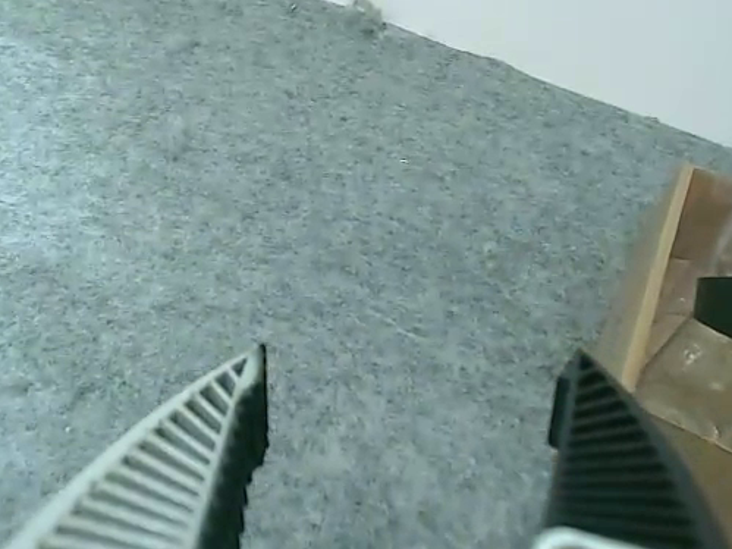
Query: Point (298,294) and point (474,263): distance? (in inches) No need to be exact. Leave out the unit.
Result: 4
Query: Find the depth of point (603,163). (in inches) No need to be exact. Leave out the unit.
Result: 17
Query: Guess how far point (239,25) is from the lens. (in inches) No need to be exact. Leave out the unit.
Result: 19
